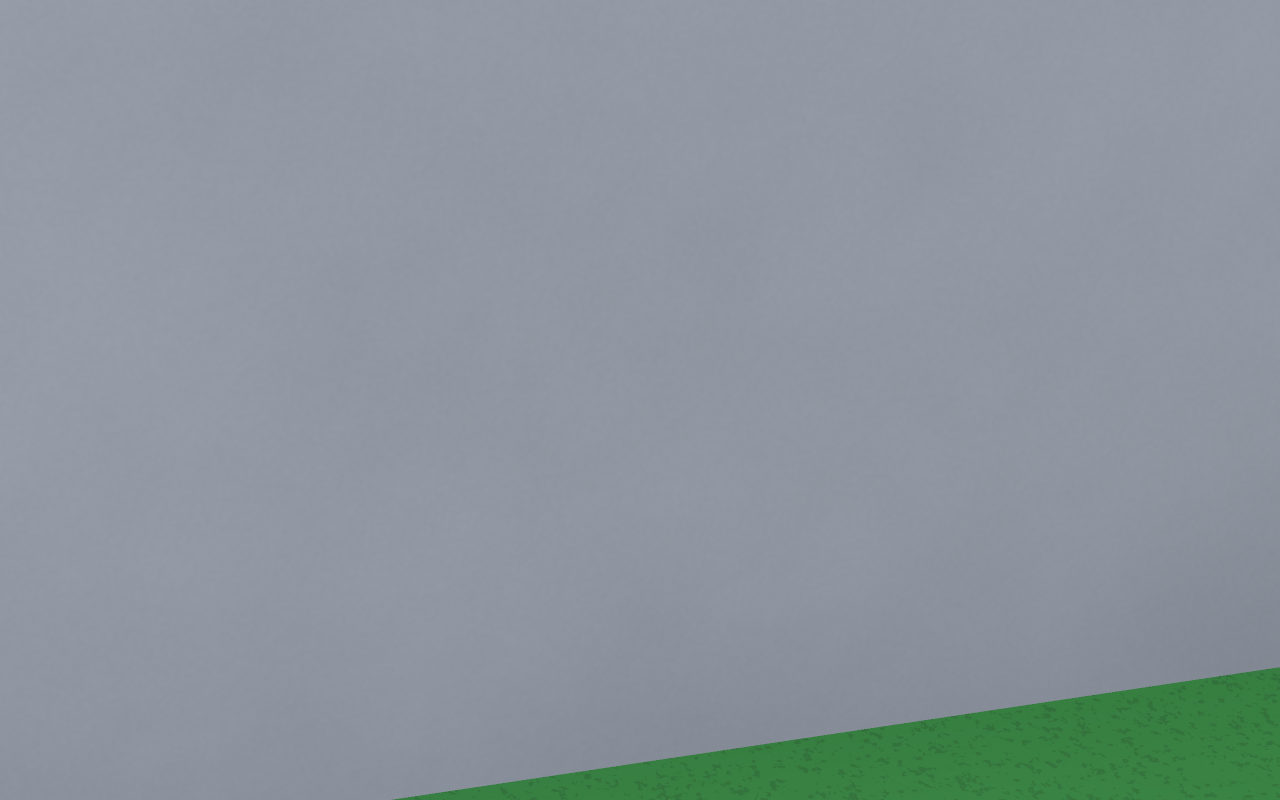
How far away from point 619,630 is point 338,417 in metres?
0.06

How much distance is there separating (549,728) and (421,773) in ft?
0.06

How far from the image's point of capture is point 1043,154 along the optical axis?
0.60 meters

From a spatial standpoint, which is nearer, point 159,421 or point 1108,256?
point 159,421

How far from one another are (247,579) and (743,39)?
8.4cm

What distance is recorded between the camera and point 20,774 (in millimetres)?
577

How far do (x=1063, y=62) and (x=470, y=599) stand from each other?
9.4 cm

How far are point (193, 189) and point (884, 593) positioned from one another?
120mm

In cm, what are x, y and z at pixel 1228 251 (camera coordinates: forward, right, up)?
(61.9, 7.3, 1.8)

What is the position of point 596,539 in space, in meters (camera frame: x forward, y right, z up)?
(0.598, -0.005, -0.017)

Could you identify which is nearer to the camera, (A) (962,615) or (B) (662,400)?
(B) (662,400)

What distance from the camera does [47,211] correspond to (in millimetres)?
539

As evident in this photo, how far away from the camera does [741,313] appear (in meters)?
0.59

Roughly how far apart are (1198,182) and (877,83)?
0.169 ft

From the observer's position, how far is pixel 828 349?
598mm

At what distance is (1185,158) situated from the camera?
607 mm

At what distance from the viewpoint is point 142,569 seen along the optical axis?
1.869ft

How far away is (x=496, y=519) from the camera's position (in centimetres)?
58.9

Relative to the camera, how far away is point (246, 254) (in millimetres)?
553

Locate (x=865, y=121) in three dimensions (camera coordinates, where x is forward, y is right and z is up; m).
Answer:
(0.582, 0.026, 0.032)

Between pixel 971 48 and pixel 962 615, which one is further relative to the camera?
pixel 962 615
